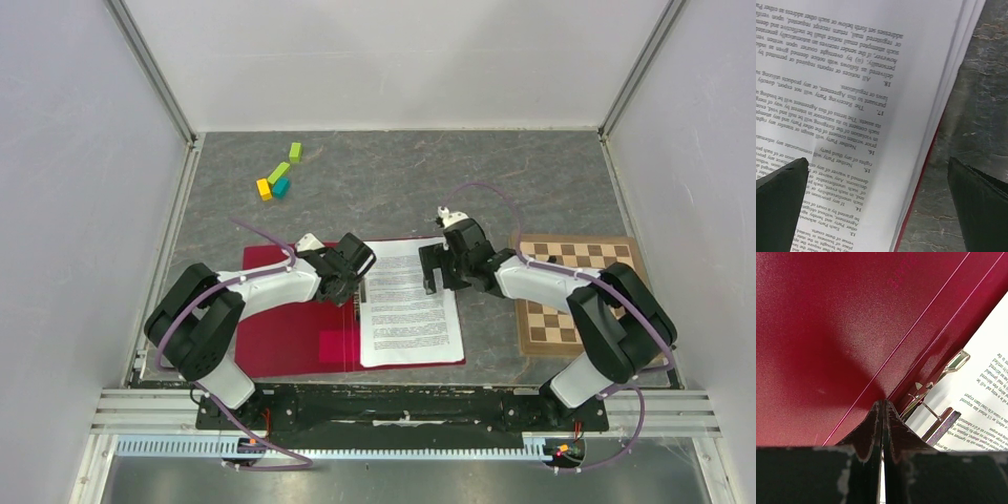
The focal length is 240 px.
What's the left-right separation from the fingertips to the files @ x=782, y=84? Round it. Answer: left: 6 cm
What's the remaining forward stroke to the files @ x=782, y=84? Round it. Answer: around 4 cm
